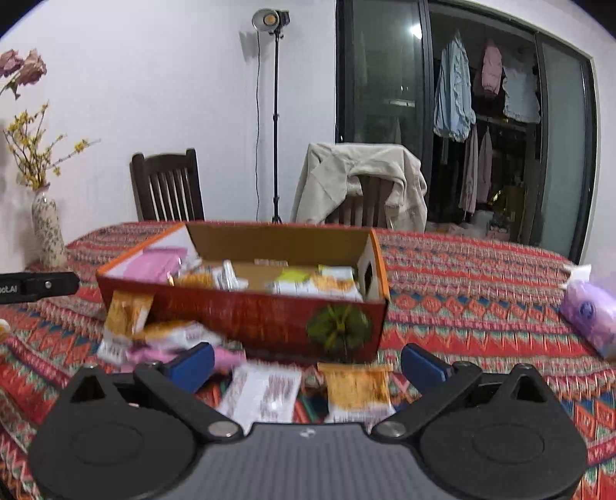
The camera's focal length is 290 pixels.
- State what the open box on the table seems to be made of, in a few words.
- Cardboard
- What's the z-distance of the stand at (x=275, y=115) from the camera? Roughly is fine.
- 1626 millimeters.
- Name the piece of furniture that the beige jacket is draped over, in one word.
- Chair
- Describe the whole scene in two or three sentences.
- A table covered with a red patterned cloth holds an open box with small packets inside it and more packets lying in front. Dark wooden chairs stand behind the table, one with a beige garment over it, and a tall lamp stands against the white wall. Clothes hang beyond a dark-framed glass door on the right, and a dark gripper is visible at the bottom of the view.
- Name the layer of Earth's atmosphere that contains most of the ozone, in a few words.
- The stratosphere
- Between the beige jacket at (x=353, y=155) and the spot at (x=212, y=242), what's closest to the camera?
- The spot at (x=212, y=242).
